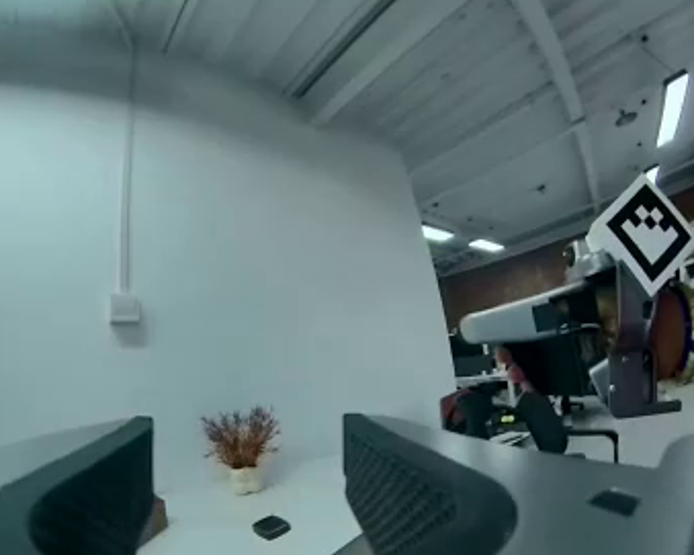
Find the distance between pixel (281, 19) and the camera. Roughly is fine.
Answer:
46 inches
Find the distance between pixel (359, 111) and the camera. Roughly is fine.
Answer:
80 inches
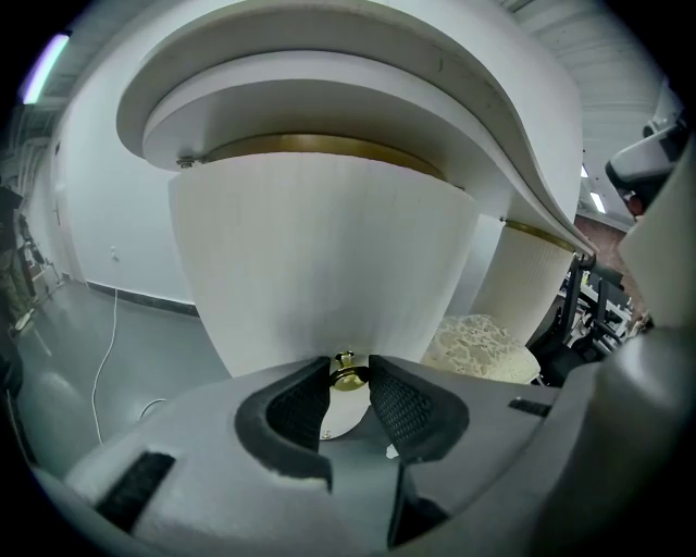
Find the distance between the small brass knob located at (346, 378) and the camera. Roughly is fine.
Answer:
4 inches
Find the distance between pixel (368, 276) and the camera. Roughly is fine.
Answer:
3 inches
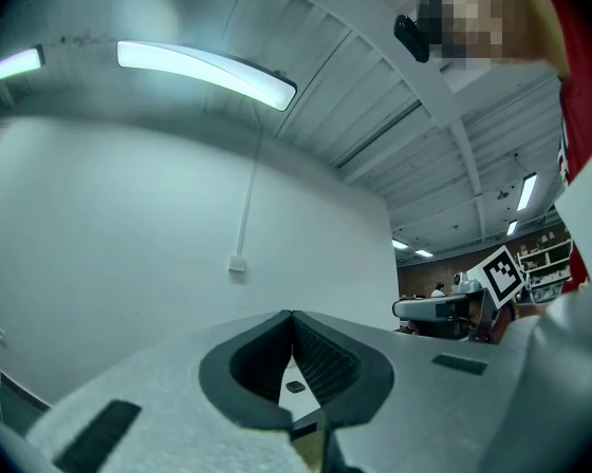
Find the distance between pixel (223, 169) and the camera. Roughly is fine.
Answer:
42 inches
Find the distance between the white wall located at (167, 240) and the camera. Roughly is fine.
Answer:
30 inches
